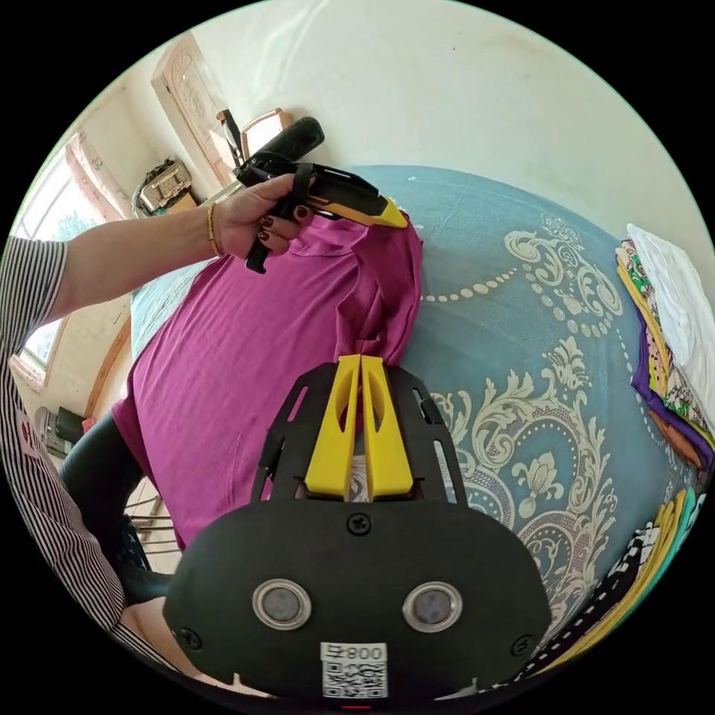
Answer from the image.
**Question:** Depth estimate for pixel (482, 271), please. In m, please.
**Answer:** I'd say 0.276 m.

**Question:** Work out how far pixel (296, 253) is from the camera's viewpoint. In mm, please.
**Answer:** That's 391 mm.

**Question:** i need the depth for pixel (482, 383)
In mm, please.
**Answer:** About 205 mm.

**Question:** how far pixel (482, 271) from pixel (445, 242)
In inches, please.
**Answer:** approx 3.7 in

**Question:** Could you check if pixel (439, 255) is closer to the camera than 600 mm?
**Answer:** yes

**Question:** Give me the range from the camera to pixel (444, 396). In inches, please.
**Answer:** Around 8.3 in.

